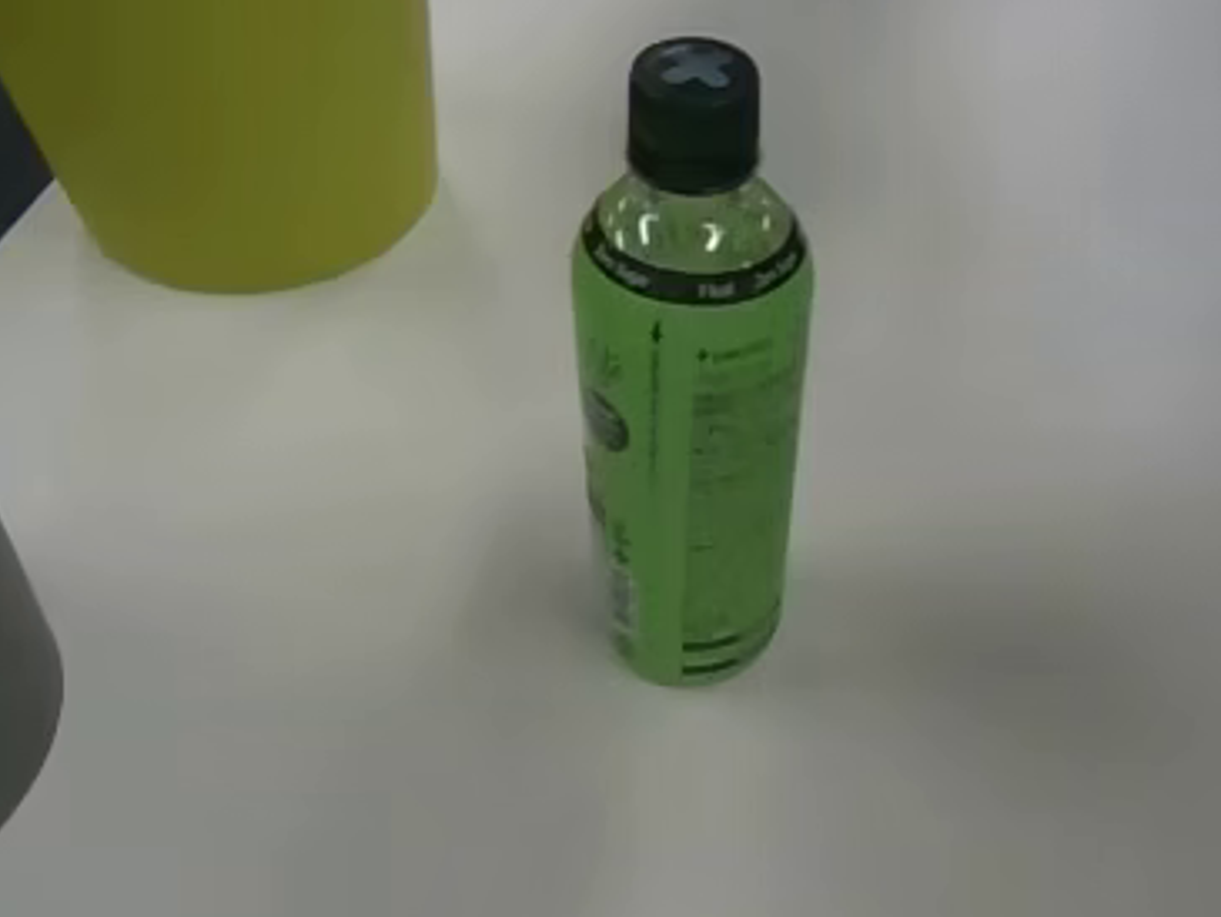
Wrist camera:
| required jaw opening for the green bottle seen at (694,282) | 59 millimetres. |
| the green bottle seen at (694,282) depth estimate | 314 millimetres. |
